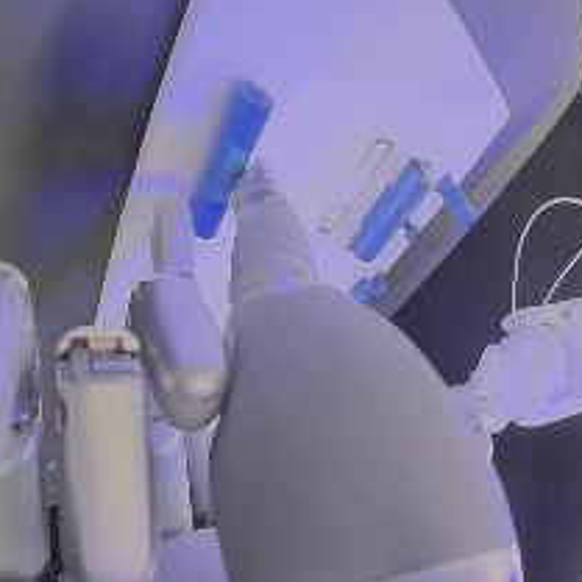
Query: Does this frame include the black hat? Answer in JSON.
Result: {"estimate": false}
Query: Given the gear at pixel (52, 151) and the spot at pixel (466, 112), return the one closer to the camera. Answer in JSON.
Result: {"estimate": null}
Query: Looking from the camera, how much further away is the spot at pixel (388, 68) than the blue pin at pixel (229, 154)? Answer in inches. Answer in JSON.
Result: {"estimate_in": 1.9}
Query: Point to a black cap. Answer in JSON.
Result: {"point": null}
